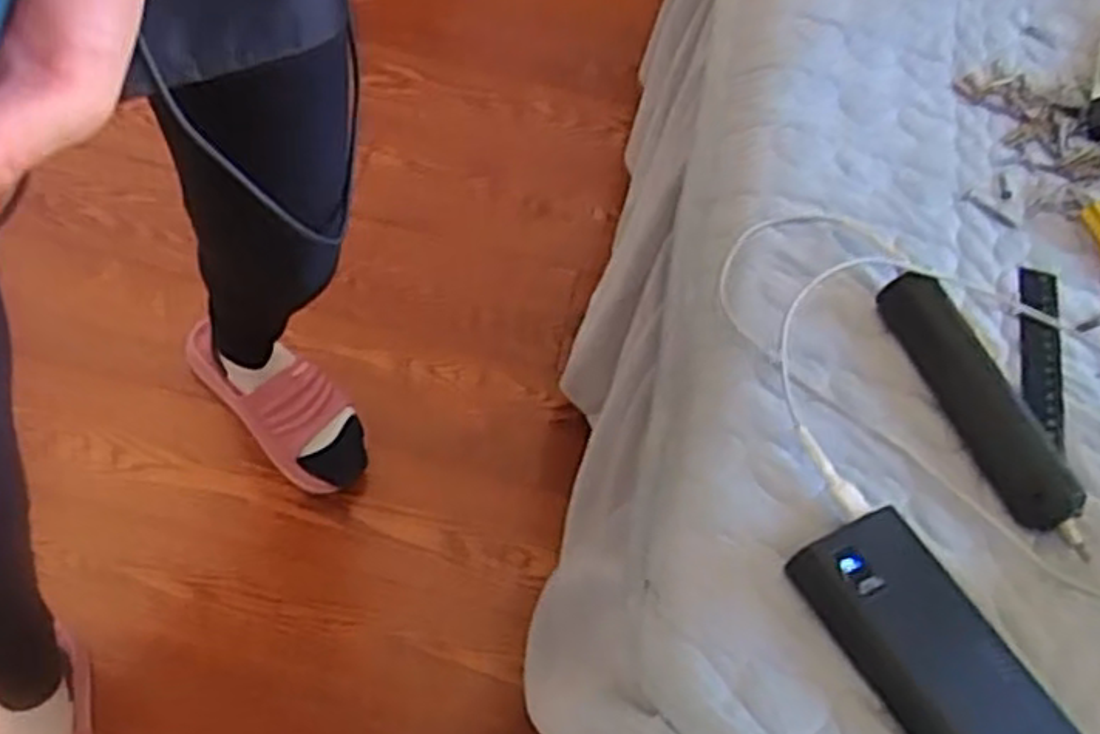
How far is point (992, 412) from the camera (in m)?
0.54
